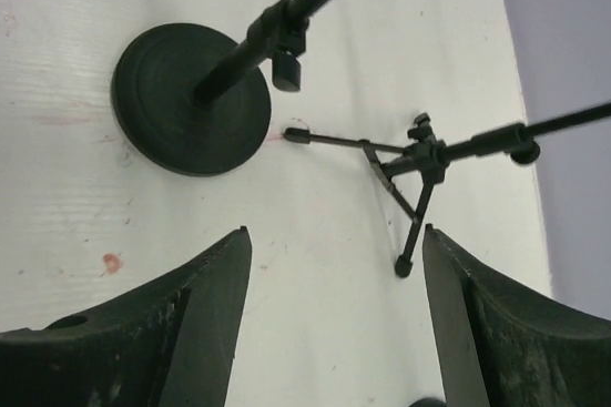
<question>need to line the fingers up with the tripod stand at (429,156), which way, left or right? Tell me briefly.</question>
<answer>The answer is right.</answer>
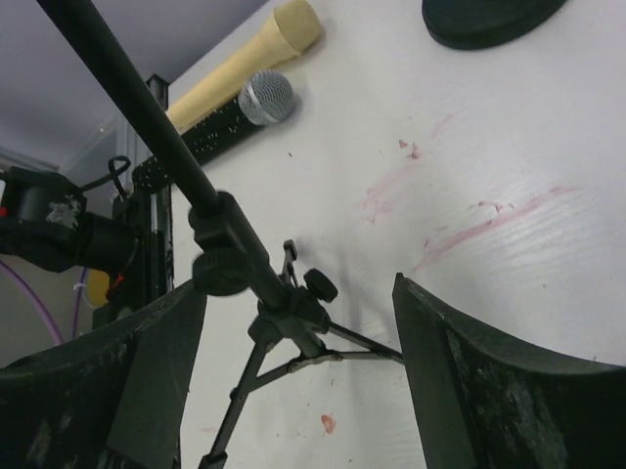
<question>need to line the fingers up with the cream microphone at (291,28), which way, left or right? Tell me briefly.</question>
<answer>The answer is left.</answer>
